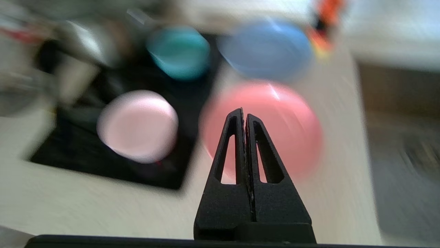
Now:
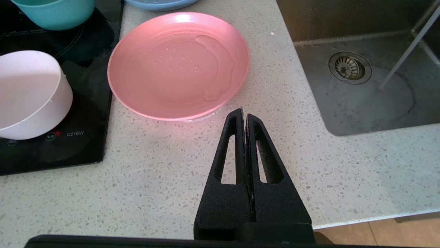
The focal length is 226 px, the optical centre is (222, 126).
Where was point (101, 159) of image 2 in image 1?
[178, 188]
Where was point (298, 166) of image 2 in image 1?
out of view
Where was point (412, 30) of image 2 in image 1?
out of view
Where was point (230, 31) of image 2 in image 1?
[308, 109]
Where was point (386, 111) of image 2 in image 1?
out of view
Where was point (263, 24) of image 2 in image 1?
[339, 106]
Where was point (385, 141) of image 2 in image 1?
out of view
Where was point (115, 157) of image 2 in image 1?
[188, 188]
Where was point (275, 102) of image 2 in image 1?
[333, 184]
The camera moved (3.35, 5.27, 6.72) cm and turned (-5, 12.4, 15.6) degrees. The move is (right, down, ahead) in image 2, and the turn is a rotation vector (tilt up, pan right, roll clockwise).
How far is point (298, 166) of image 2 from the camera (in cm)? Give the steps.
In image 1: out of view, so can't triangulate
Depth ~ 28.2 cm
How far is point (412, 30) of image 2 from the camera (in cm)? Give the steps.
In image 1: out of view, so can't triangulate
Depth ~ 67.2 cm
